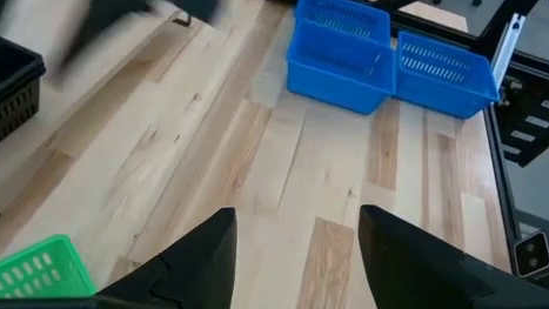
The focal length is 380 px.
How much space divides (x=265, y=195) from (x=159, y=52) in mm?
275

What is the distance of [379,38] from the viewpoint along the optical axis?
0.640m

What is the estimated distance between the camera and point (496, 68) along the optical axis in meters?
0.652

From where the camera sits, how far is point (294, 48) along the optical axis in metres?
0.554

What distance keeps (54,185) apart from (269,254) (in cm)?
22.8

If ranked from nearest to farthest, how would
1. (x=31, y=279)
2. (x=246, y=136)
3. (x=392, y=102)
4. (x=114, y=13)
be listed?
(x=114, y=13)
(x=31, y=279)
(x=246, y=136)
(x=392, y=102)

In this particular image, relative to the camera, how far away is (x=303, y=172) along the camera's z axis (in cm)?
46.3

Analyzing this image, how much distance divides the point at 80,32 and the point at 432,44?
0.564 metres

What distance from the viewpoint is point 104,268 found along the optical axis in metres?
0.335

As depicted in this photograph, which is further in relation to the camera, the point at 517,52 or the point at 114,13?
the point at 517,52

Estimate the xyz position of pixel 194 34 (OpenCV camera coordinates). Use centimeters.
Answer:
(-12.5, -18.8, 59.2)

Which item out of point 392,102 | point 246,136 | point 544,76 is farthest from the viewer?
point 544,76

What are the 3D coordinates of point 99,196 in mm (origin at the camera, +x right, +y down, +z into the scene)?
(-178, 43, 379)

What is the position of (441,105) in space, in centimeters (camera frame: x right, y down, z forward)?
(25.7, -7.6, 59.5)

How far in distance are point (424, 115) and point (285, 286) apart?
1.205 ft

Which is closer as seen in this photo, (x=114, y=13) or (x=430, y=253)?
(x=430, y=253)

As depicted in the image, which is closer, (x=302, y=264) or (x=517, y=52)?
(x=302, y=264)

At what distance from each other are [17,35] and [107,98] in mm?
132

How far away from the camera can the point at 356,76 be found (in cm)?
61.5

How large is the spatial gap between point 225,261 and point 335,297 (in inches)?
12.43

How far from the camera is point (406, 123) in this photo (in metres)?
0.568

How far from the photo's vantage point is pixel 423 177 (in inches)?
19.90

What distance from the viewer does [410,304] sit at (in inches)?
3.04
